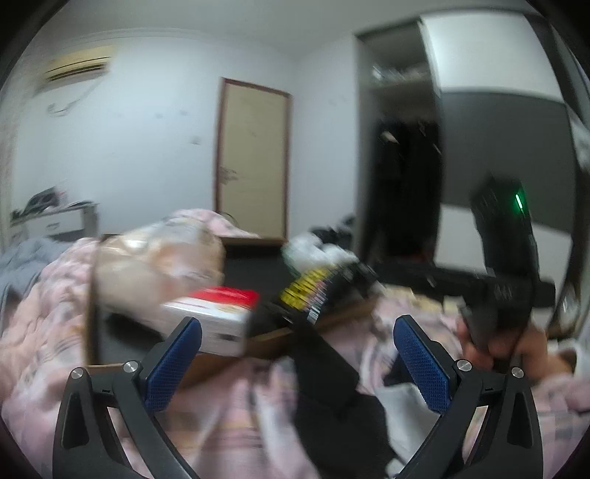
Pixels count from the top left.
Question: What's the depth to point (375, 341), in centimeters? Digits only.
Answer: 21.9

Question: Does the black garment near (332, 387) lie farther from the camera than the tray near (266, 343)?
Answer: no

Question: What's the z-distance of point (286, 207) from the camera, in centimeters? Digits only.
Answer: 268.6

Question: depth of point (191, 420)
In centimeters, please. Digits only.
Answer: 10.0

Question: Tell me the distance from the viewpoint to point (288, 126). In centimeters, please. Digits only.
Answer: 245.1

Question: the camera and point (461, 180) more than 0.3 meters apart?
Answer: yes

